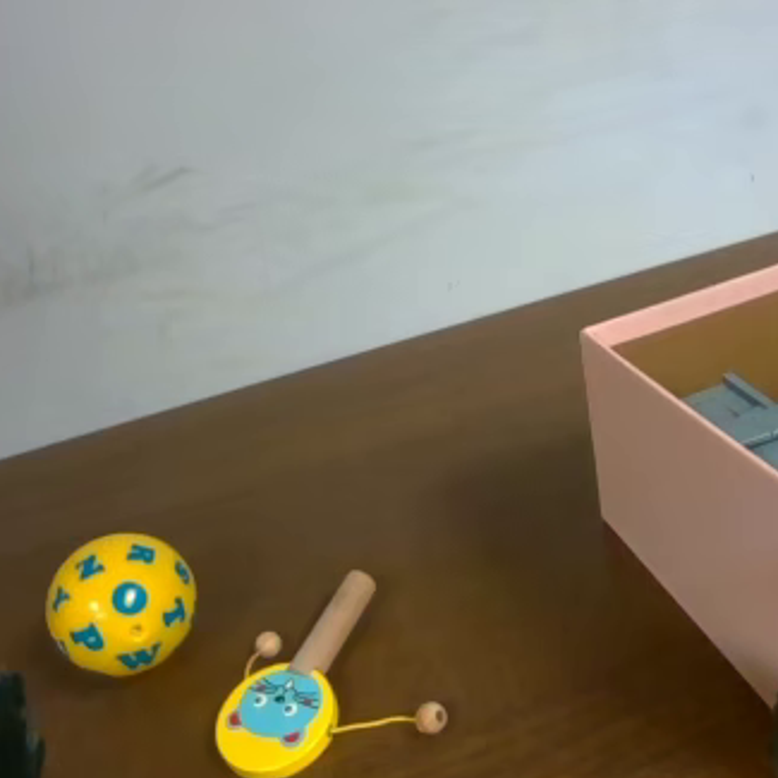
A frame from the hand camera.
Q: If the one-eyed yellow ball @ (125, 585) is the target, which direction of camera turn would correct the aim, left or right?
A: left
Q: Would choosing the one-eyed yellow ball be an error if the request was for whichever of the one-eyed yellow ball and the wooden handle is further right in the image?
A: yes
